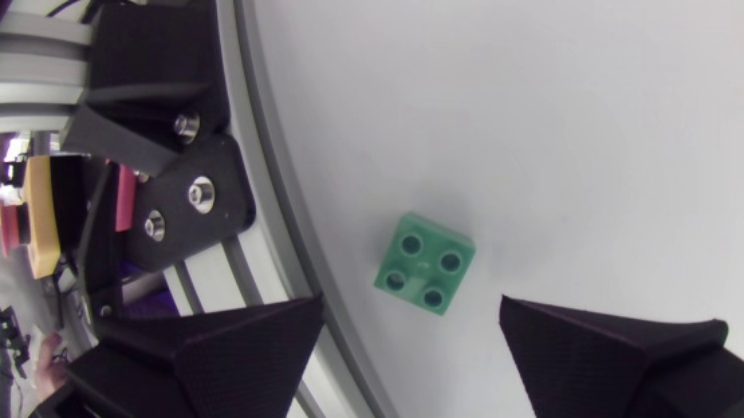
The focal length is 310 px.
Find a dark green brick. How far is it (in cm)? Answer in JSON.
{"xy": [432, 252], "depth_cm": 11.7}
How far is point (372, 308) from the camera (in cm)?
14.4
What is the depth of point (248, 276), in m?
0.11
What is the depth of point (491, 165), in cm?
12.7
